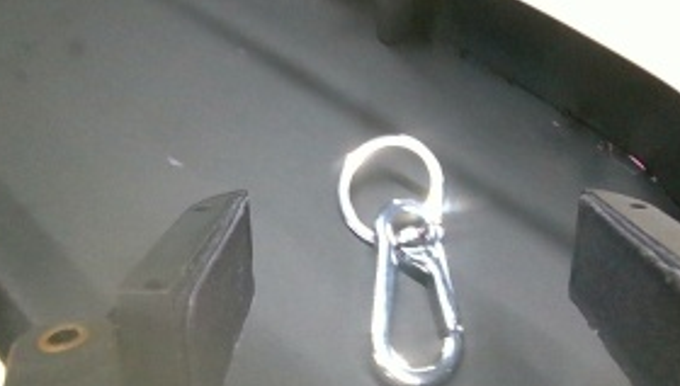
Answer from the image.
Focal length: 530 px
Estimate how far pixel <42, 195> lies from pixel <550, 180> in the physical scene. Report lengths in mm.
151 millimeters or so.

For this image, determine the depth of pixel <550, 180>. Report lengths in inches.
6.0 inches, roughly.

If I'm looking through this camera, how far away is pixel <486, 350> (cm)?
Around 13.0 centimeters.

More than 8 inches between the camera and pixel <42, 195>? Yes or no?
no

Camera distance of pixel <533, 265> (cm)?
Its depth is about 14.0 centimeters.

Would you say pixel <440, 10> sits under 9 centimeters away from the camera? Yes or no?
no

